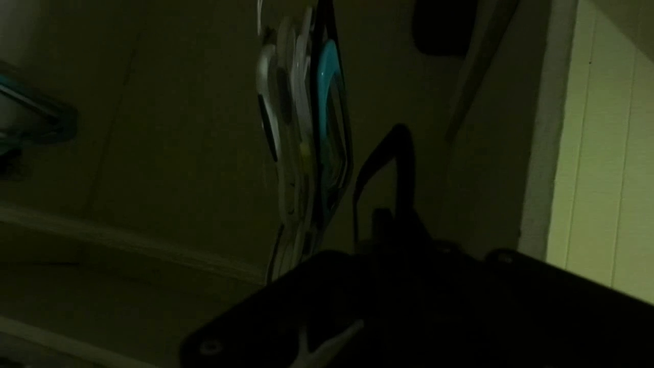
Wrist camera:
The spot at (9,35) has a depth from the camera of 0.698 metres.
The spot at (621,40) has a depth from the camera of 0.247 metres.
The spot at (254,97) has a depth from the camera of 0.919 metres.
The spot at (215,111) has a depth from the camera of 0.932 metres.
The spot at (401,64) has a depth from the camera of 0.859 metres.
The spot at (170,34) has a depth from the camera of 0.986 metres.
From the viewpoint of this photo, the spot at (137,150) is 0.951 metres away.
